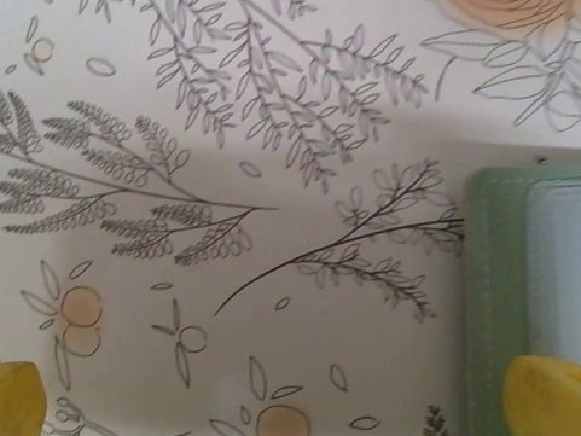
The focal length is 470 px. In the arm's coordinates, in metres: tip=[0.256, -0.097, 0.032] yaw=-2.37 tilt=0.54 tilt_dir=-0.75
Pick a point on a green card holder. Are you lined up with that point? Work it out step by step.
Green card holder: pixel (497, 190)
Spot straight below the gripper: (277, 357)
Gap right in the picture ≈ 0.054 m
Gap up in the picture ≈ 0.040 m
Picture right, in the arm's axes = (cos(yaw), sin(yaw)) = (cos(-2.37), sin(-2.37)) = (-0.717, -0.697)
Picture up, in the arm's axes = (-sin(yaw), cos(yaw)) = (0.697, -0.717)
Move = gap right * picture right + gap up * picture up = 0.054 * (-0.717, -0.697) + 0.040 * (0.697, -0.717) = (-0.011, -0.066) m
Target = tip + move = (0.256, -0.097) + (-0.011, -0.066) = (0.245, -0.163) m
Length of the move = sqrt((-0.011)^2 + (-0.066)^2) = 0.067 m
Lined up (within 0.02 m)? 0.067 >= 0.02, so no
